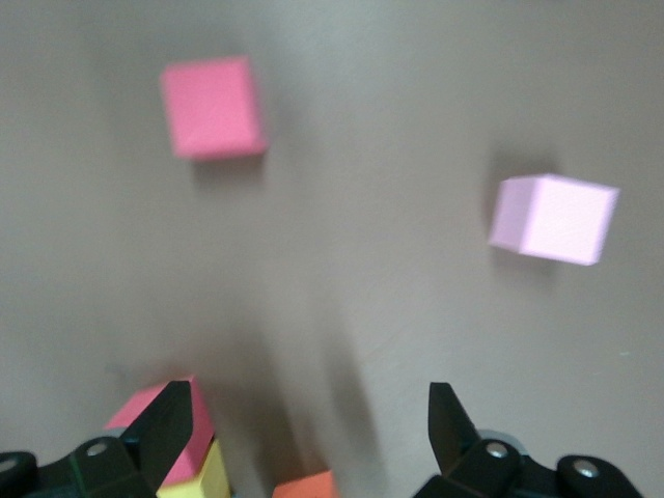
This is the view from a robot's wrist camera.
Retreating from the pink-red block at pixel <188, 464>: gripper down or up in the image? up
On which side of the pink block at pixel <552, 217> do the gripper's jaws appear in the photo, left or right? left
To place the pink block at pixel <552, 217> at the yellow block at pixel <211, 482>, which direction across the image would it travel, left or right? left
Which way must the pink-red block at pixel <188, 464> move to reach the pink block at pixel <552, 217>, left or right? right
